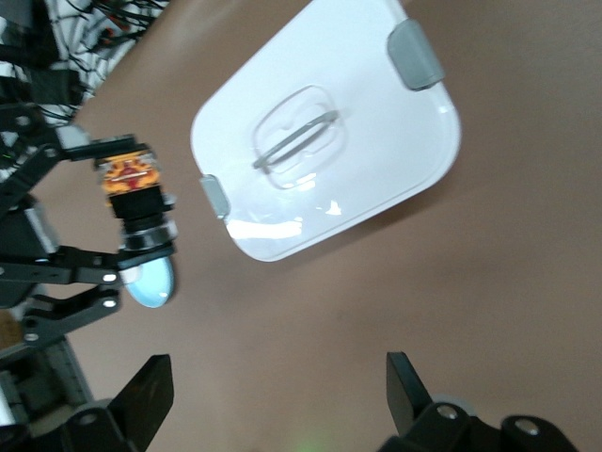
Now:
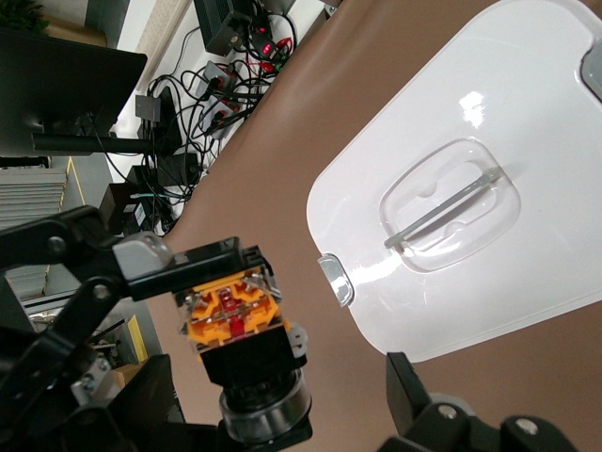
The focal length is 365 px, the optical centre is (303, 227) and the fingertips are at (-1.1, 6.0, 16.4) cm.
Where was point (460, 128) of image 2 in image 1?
[311, 77]
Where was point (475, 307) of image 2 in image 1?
[314, 216]
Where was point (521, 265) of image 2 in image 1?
[345, 184]
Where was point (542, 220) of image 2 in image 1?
[359, 152]
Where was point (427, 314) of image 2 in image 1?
[282, 222]
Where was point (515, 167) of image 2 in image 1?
[346, 111]
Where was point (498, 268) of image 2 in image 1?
[330, 187]
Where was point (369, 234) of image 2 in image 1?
[242, 158]
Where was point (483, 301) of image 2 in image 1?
[319, 212]
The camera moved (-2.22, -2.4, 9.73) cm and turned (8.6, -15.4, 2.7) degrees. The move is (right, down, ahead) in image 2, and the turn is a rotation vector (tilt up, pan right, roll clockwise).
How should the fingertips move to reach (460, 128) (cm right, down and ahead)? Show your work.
Same point in image 1: (311, 77)
Lens distortion: small
Without the rotation = (311, 77) rotated by (-8.6, 15.4, -2.7) degrees = (403, 131)
Disparity in x = 403 − 460 = -57 px
Pixels from centre = 403 − 303 = 100 px
Depth = (focal length × move right − pixels from centre × move ahead) / disparity = (365 × (-2.22) − 100 × 9.73) / (-57) = (-810.3 − 973) / (-57) = -1783.3 / (-57) = 31.3 cm
Right of the camera = (x − centre x) × depth / focal length = (460 − 303) × 31.3 / 365 = 13.5 cm
Down from the camera = (y − centre y) × depth / focal length = (128 − 227) × 31.3 / 365 = -8.5 cm
From the fingertips = (right, down, depth) − fingertips = (13.5, -8.5, 31.3) − (-1.1, 6.0, 16.4) = (14.6, -14.5, 14.9) cm
Between the fingers? no
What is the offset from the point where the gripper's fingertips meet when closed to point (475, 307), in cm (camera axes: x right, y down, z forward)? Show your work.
Same point in image 1: (314, 216)
Lens distortion: small
Without the rotation = (314, 216) rotated by (-8.6, 15.4, -2.7) degrees = (417, 269)
Disparity in x = 417 − 475 = -58 px
Pixels from centre = 417 − 303 = 114 px
Depth = (focal length × move right − pixels from centre × move ahead) / disparity = (365 × (-2.22) − 114 × 9.73) / (-58) = (-810.3 − 1109.22) / (-58) = -1919.52 / (-58) = 33.1 cm
Right of the camera = (x − centre x) × depth / focal length = (475 − 303) × 33.1 / 365 = 15.6 cm
Down from the camera = (y − centre y) × depth / focal length = (307 − 227) × 33.1 / 365 = 7.3 cm
From the fingertips = (right, down, depth) − fingertips = (15.6, 7.3, 33.1) − (-1.1, 6.0, 16.4) = (16.7, 1.3, 16.7) cm
Between the fingers? no
